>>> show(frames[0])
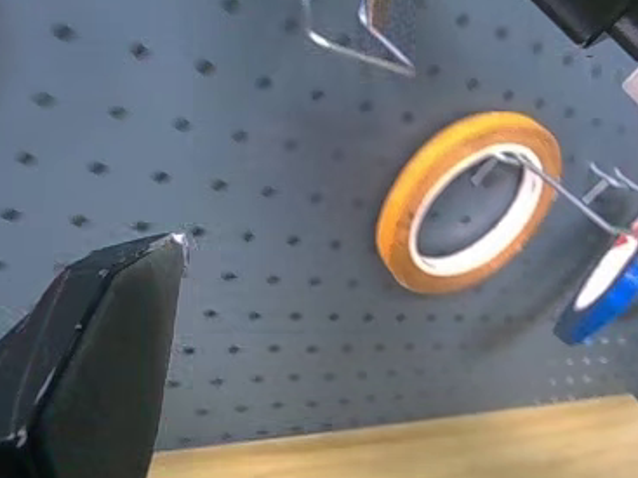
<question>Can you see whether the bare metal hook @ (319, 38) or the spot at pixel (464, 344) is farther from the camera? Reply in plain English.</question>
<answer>Between the bare metal hook @ (319, 38) and the spot at pixel (464, 344), the object deeper in the scene is the spot at pixel (464, 344).</answer>
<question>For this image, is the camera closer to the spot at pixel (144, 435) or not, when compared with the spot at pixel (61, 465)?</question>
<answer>No</answer>
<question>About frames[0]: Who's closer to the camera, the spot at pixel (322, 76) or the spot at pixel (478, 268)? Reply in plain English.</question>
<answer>Of the spot at pixel (322, 76) and the spot at pixel (478, 268), nearest the camera position is the spot at pixel (322, 76).</answer>
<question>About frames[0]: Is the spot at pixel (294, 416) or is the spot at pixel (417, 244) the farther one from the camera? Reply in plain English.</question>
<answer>Checking the spot at pixel (294, 416) against the spot at pixel (417, 244), the farther from the camera turns out to be the spot at pixel (294, 416).</answer>
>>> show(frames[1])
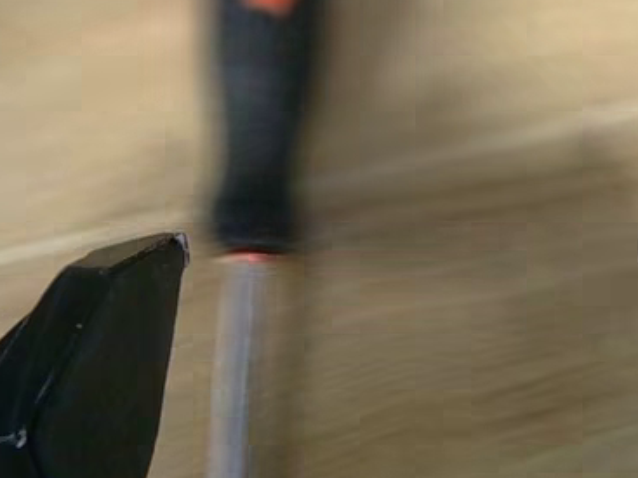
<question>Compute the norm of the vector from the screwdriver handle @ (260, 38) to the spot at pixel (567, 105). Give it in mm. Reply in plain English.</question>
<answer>The screwdriver handle @ (260, 38) and the spot at pixel (567, 105) sit about 66 millimetres from each other.</answer>
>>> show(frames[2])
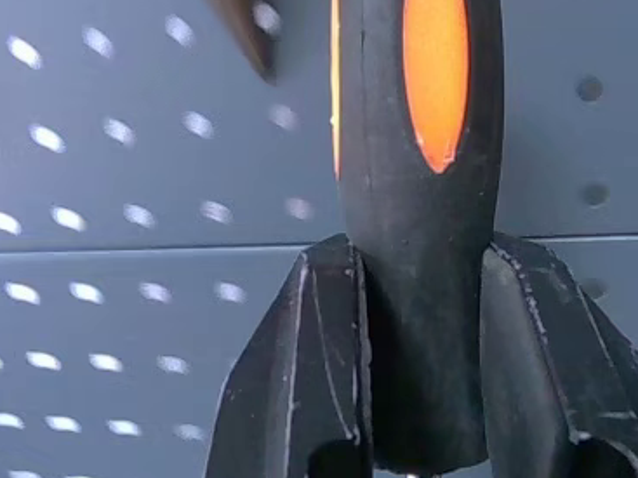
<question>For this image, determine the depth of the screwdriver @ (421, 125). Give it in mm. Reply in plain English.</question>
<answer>The distance from the camera to the screwdriver @ (421, 125) comes out to 86 millimetres.</answer>
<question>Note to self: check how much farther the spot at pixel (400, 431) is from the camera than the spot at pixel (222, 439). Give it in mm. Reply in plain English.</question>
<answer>The extra depth of the spot at pixel (400, 431) over the spot at pixel (222, 439) is 21 millimetres.</answer>
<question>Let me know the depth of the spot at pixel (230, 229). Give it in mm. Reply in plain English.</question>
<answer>Looking through the camera, the spot at pixel (230, 229) is about 188 millimetres away.</answer>
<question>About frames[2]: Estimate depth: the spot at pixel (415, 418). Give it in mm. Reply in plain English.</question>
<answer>The camera is separated from the spot at pixel (415, 418) by 88 millimetres.</answer>
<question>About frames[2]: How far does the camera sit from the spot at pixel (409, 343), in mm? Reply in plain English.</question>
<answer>The depth at the spot at pixel (409, 343) is 88 millimetres.</answer>
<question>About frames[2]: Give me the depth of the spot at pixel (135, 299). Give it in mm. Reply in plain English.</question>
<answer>The distance from the camera to the spot at pixel (135, 299) comes out to 201 millimetres.</answer>
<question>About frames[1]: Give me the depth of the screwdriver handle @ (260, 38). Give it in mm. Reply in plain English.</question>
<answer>Relative to the camera, the screwdriver handle @ (260, 38) sits at a depth of 127 millimetres.</answer>
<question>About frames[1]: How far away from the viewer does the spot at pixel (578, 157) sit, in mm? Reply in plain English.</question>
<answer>The spot at pixel (578, 157) has a depth from the camera of 138 millimetres.</answer>
